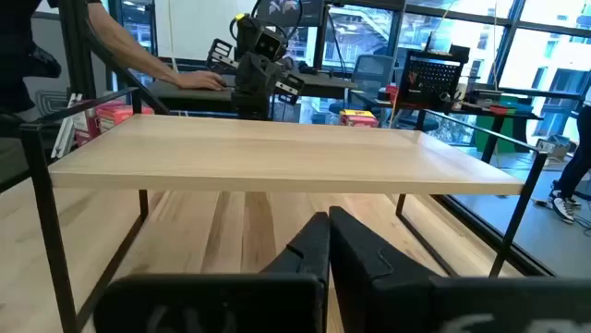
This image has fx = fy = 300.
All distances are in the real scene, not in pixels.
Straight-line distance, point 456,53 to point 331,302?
The distance is about 2.50 m.
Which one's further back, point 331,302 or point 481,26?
Probably point 481,26.
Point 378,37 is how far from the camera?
Roughly 3.60 m from the viewpoint.
